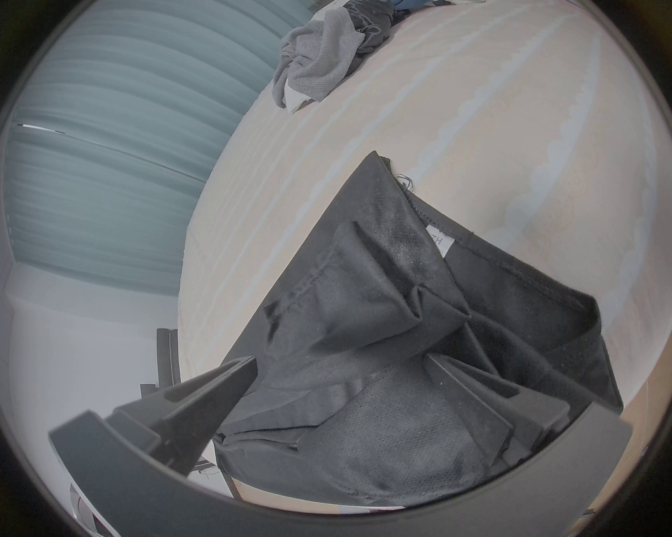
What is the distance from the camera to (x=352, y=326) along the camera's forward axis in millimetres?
115

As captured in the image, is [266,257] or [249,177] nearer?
[266,257]

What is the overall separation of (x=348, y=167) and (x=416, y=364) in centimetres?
16.8

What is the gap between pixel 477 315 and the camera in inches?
3.07

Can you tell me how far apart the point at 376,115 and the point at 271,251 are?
0.195 m

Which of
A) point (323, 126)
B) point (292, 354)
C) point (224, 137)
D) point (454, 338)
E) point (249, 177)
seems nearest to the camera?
point (454, 338)

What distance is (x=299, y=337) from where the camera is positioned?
0.498 feet

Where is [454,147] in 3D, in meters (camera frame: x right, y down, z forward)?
(0.086, -0.088, 0.101)

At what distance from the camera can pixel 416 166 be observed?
120 mm

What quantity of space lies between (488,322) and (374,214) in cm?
10.1

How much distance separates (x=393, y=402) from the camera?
0.090 m

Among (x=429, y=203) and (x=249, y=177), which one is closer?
(x=429, y=203)

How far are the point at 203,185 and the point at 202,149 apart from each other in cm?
29.3

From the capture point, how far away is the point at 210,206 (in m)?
0.596

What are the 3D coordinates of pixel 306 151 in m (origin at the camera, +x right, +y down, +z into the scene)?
(-0.040, -0.155, 0.214)

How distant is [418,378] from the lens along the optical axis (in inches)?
3.41

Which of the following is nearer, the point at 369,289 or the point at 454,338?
the point at 454,338

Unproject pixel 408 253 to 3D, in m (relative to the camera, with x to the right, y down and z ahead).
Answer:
(0.046, -0.010, 0.110)

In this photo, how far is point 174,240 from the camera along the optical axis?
1373mm

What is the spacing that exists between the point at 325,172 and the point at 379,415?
215 millimetres

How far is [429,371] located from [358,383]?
52 millimetres

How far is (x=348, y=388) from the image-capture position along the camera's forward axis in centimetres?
11.6

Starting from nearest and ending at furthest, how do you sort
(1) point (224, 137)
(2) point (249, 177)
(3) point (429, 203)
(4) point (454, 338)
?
(4) point (454, 338) < (3) point (429, 203) < (2) point (249, 177) < (1) point (224, 137)
